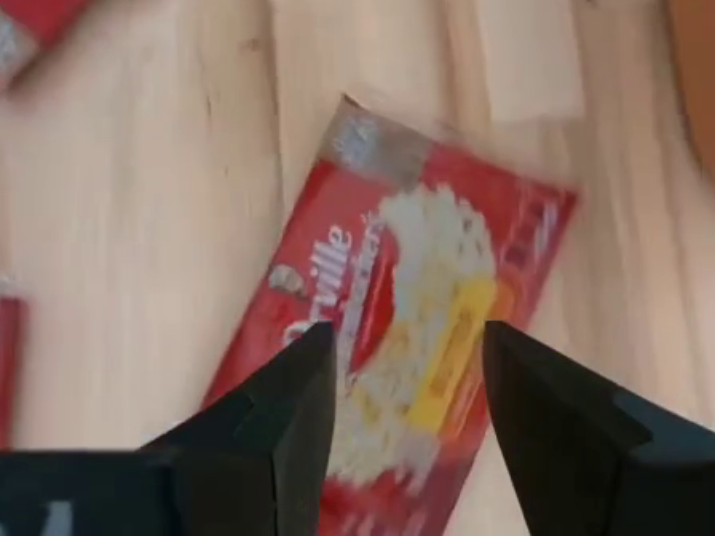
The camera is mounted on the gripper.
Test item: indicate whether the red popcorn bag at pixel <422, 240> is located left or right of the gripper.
Should be right.
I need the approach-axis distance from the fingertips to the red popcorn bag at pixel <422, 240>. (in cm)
Still 9.8 centimeters.
